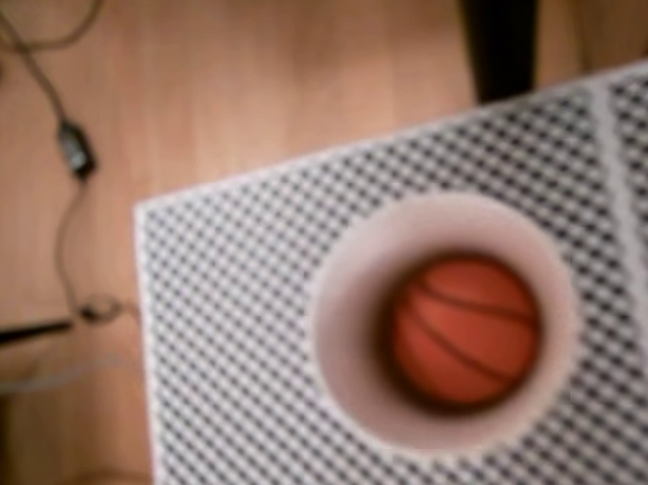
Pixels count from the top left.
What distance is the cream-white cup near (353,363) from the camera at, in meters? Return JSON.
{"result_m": 0.195}

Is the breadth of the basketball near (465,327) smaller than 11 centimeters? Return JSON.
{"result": true}

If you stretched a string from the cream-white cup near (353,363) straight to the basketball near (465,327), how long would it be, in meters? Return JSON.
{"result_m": 0.048}

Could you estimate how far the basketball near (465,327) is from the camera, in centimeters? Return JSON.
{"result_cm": 19.3}

